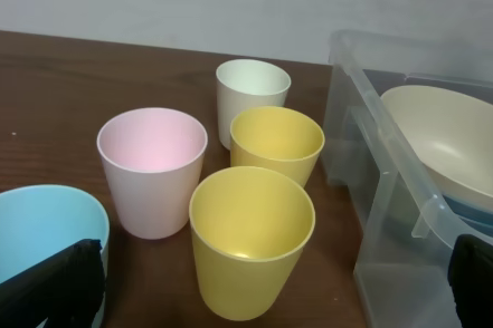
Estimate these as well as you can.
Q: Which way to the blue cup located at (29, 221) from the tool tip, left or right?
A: left
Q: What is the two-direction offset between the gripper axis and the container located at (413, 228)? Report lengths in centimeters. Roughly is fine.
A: right 8 centimetres, then down 6 centimetres
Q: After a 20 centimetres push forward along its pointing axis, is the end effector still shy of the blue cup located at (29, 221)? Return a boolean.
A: false
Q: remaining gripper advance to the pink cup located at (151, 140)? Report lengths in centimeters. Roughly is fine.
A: 19 centimetres
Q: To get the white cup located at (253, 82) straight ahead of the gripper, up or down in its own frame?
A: down
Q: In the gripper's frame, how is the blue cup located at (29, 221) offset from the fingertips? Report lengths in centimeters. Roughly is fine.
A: left 14 centimetres, then down 7 centimetres, then forward 9 centimetres
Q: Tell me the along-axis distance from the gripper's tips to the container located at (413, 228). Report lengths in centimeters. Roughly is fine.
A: 8 centimetres
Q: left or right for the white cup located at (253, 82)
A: left
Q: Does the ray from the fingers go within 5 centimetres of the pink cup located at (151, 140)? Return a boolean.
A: false
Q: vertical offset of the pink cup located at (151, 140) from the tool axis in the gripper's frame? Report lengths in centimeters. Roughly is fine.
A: down 7 centimetres
